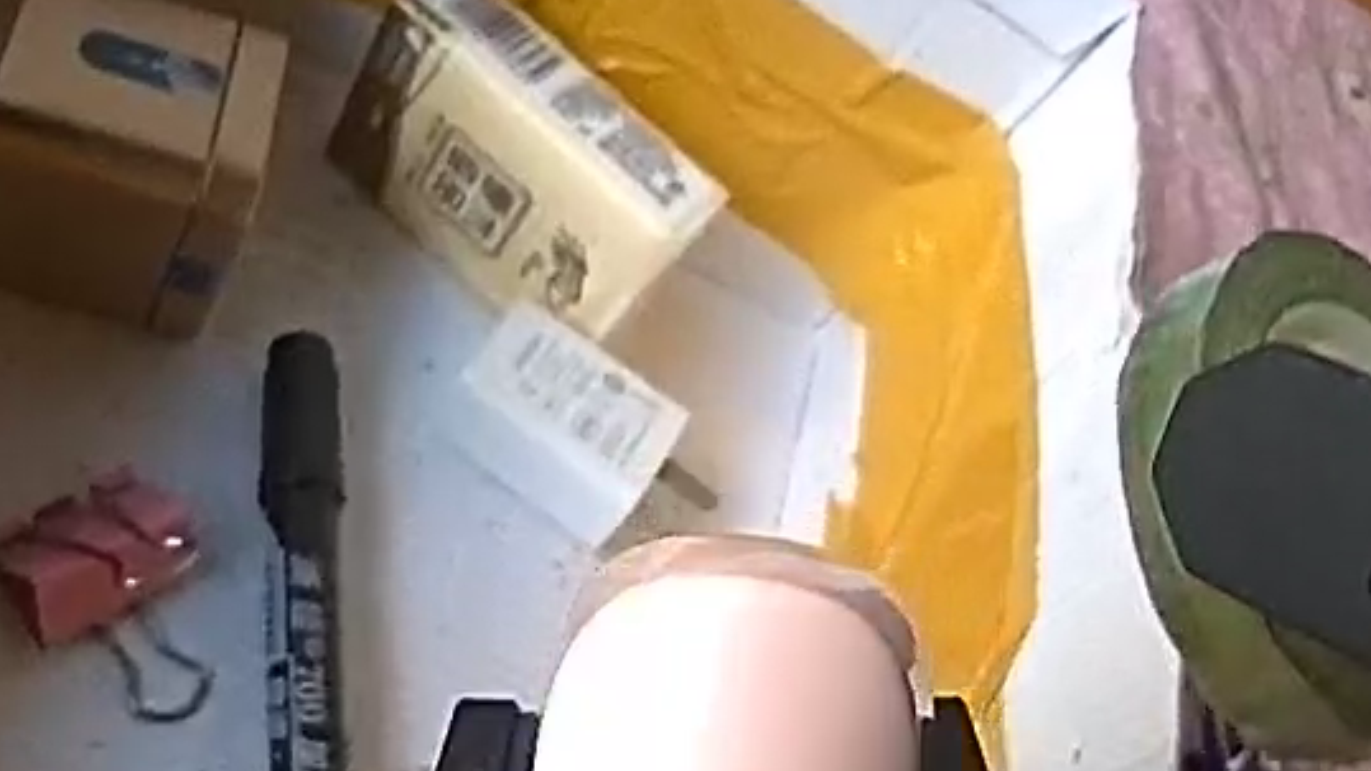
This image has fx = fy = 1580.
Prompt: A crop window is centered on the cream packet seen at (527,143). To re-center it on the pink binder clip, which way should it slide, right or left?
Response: left

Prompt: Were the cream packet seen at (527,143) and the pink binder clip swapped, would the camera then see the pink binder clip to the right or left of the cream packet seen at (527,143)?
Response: right

